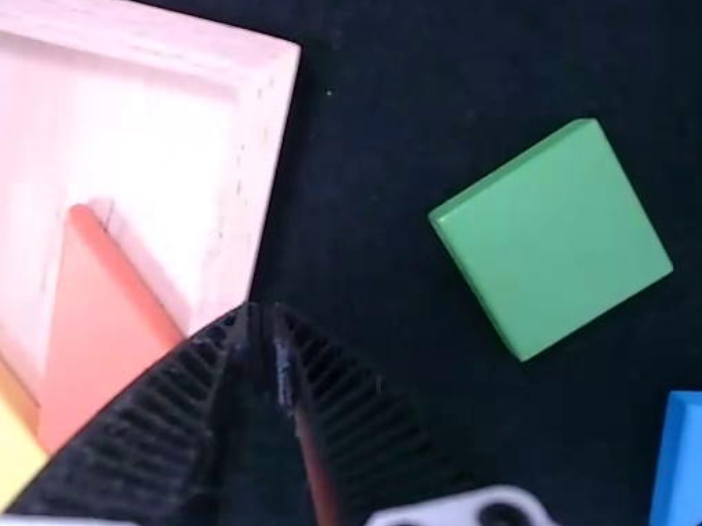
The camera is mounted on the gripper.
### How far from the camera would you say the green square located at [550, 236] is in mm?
123mm

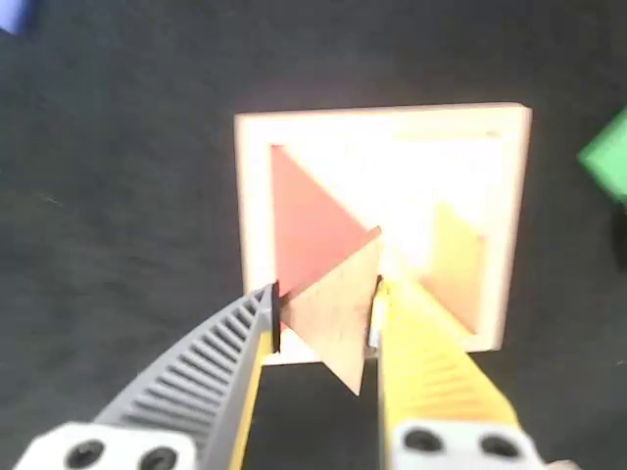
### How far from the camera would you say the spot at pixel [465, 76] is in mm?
191mm

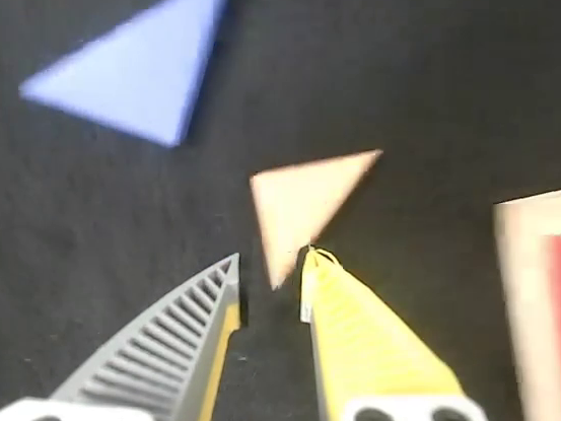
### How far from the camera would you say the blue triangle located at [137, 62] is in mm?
138mm

